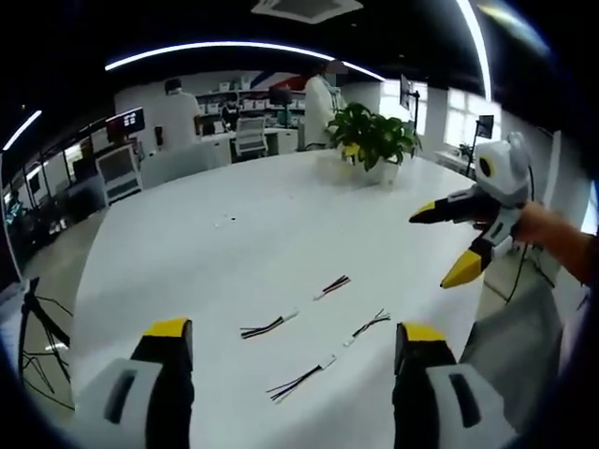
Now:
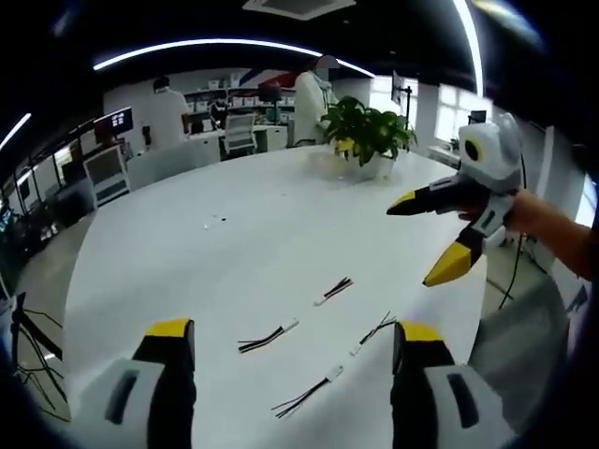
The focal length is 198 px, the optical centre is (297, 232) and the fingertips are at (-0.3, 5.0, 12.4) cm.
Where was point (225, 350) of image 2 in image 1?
[227, 336]
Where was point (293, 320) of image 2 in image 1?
[293, 310]
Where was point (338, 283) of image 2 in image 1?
[336, 280]
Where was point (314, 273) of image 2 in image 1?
[315, 270]
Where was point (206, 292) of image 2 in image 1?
[212, 285]
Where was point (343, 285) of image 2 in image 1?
[341, 282]
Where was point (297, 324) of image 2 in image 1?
[296, 314]
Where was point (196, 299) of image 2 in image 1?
[201, 292]
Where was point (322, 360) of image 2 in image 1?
[316, 349]
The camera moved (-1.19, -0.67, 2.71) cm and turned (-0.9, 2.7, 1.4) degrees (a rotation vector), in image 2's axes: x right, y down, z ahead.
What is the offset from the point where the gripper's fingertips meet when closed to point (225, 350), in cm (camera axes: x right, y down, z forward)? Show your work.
Same point in image 1: (227, 336)
Lens distortion: too large to triangulate
Estimated depth: about 21.2 cm
Right of the camera: about -9.4 cm
Down from the camera: about 15.3 cm
Offset = (right, down, depth) - fingertips = (-9.4, 15.3, 21.2) - (-0.3, 5.0, 12.4) = (-9.1, 10.3, 8.8) cm
Between the fingers? no
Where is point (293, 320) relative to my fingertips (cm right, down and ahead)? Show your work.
Same point in image 1: (293, 310)
Lens distortion: too large to triangulate
Estimated depth: about 25.6 cm
Right of the camera: about -0.6 cm
Down from the camera: about 12.2 cm
Offset = (right, down, depth) - fingertips = (-0.6, 12.2, 25.6) - (-0.3, 5.0, 12.4) = (-0.3, 7.2, 13.2) cm
Between the fingers? no
